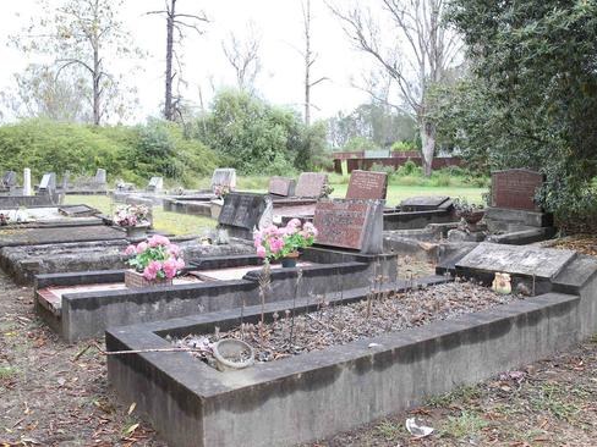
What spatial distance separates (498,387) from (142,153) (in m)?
27.5

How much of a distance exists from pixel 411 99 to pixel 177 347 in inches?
1399

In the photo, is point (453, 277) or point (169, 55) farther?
point (169, 55)

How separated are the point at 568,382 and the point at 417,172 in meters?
35.9

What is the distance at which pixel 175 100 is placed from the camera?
116 ft

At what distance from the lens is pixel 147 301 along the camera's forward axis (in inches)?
214

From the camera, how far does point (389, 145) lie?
7034cm

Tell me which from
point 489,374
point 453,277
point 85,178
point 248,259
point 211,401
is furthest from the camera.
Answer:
point 85,178

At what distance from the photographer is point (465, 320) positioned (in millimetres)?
4565

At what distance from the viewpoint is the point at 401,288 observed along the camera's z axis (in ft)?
18.6

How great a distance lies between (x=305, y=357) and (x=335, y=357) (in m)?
0.18

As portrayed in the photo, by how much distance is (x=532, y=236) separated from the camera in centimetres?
1188

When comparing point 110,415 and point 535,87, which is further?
point 535,87

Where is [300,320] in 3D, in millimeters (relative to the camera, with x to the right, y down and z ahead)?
(12, 731, 4623)

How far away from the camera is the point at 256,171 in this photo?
113 ft

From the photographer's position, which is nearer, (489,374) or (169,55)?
(489,374)

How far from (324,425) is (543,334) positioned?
2434 millimetres

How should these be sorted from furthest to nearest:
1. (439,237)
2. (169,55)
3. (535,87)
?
1. (169,55)
2. (439,237)
3. (535,87)

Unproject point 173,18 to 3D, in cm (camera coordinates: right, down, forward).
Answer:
(-692, -1132, 3351)

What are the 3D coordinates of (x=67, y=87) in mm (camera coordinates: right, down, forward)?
(-17170, -10168, 44738)

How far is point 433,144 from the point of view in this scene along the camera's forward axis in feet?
123

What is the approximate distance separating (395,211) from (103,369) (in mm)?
10723

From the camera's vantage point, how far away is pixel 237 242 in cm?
933
